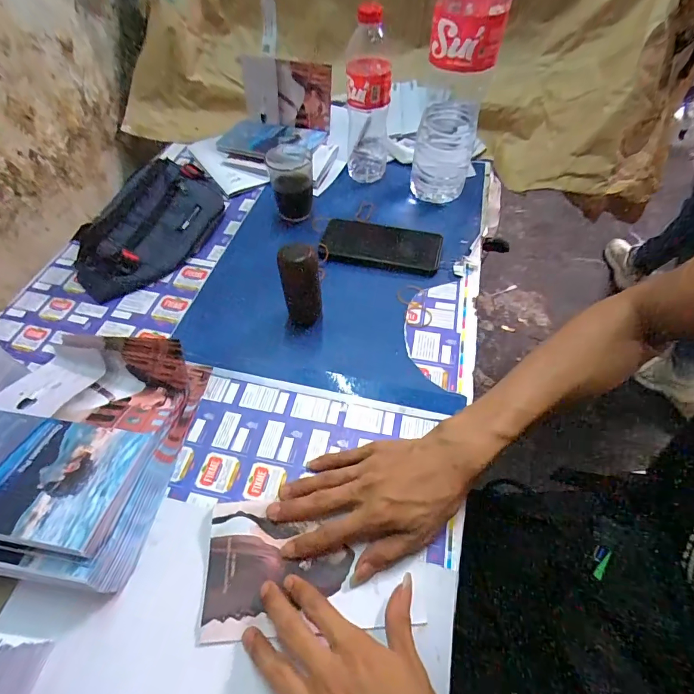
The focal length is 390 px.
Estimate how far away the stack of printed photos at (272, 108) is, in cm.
67.5
